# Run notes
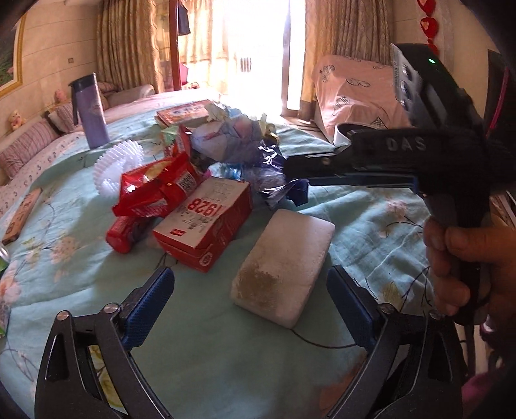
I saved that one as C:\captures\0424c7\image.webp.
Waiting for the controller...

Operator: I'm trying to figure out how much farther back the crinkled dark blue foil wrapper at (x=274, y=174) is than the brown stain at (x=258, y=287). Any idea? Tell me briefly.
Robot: by 2.1 inches
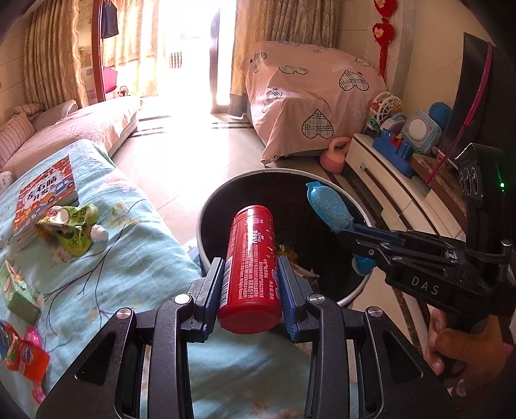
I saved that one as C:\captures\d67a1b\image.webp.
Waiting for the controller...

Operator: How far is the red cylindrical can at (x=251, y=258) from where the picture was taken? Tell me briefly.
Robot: The red cylindrical can at (x=251, y=258) sits about 4.2 inches away.
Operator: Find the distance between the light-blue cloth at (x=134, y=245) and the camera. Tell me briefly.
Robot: 7.8 inches from the camera.
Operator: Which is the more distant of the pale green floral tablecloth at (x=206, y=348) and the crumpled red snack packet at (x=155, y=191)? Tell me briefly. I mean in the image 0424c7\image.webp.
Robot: The farther one is the crumpled red snack packet.
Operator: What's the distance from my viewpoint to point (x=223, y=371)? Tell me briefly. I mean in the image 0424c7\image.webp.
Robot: The depth is 3.8 inches.
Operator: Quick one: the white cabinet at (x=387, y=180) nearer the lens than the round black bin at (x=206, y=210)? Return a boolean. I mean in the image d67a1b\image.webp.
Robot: false
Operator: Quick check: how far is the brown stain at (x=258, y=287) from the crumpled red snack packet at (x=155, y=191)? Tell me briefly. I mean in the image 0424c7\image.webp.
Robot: They're about 4.4 inches apart.
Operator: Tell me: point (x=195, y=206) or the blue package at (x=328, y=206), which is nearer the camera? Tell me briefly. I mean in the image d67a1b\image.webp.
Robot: The blue package at (x=328, y=206) is the nearer one.
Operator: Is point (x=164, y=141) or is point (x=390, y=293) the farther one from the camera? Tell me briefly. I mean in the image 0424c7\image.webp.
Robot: point (x=164, y=141)
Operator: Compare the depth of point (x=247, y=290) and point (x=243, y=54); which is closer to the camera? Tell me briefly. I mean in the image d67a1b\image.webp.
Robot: Point (x=247, y=290), I think.
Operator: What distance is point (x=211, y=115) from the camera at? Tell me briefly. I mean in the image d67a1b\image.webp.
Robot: 78.8 inches or so.
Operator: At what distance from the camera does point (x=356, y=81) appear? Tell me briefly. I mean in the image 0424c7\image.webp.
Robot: The depth is 46.1 inches.
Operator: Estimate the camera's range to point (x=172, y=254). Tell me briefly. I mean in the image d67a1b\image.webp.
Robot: Maybe 7.8 inches.
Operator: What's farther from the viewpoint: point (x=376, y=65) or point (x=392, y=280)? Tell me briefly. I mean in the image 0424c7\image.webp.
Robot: My answer is point (x=376, y=65).
